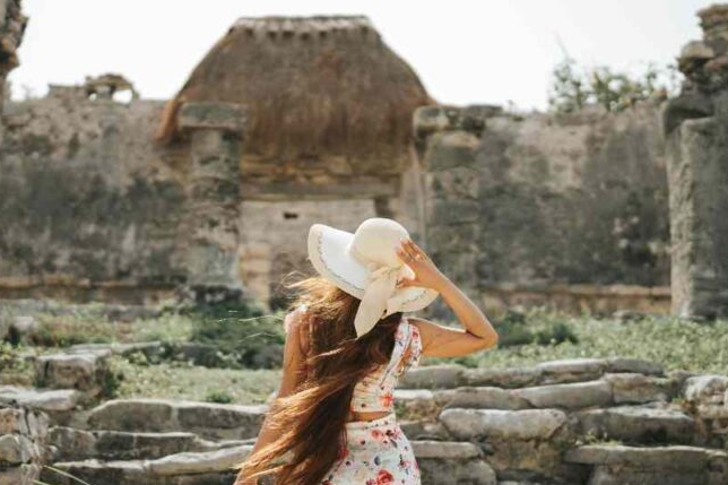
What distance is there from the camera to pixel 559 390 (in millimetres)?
7371

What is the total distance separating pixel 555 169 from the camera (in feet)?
54.0

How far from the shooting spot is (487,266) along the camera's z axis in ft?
52.8

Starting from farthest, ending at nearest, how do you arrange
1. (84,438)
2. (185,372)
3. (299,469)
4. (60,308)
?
1. (60,308)
2. (185,372)
3. (84,438)
4. (299,469)

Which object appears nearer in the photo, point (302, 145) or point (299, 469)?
point (299, 469)

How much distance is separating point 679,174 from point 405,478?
8887mm

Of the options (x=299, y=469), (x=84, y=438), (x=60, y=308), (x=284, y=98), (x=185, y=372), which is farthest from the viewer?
(x=284, y=98)

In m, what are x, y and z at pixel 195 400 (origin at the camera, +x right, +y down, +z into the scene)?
(-1.15, 1.07, 7.67)

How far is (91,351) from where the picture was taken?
8687 mm

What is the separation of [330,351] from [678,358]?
5621 mm

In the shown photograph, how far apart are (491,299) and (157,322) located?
607 cm

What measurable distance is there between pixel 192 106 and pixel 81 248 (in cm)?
346

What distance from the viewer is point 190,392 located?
8.04 metres

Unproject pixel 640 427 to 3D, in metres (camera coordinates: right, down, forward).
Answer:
(1.71, 1.15, 6.99)

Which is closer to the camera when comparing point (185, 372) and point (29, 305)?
point (185, 372)

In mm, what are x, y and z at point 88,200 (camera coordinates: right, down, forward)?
(-3826, -580, 15759)

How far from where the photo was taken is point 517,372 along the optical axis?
790cm

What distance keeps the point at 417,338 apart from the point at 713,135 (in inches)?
329

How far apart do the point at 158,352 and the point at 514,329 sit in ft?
10.6

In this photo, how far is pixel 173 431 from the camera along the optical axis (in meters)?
7.07

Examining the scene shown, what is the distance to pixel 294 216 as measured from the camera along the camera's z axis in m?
18.3

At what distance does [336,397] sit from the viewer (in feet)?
12.3

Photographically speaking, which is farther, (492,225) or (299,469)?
(492,225)
